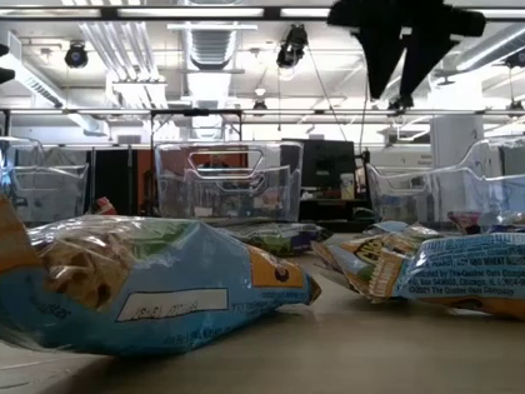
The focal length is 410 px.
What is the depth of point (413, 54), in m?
0.469
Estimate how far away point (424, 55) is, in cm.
45.7
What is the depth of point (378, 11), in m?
0.377
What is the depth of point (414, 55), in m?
0.468
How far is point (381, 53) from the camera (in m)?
0.433
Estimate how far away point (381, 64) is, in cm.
43.4
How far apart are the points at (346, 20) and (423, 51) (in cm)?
12.4
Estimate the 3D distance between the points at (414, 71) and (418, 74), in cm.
0.6
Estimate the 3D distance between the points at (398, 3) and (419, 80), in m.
0.094
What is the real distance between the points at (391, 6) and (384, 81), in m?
0.081
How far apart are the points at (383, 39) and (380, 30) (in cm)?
2.0
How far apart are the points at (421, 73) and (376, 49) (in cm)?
6.7
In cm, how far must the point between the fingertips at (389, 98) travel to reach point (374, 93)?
2.9
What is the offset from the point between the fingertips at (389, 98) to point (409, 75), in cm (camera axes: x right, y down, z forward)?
2.3, -2.6, 0.0
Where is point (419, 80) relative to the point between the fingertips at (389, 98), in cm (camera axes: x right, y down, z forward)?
3.0, -1.8, -1.0
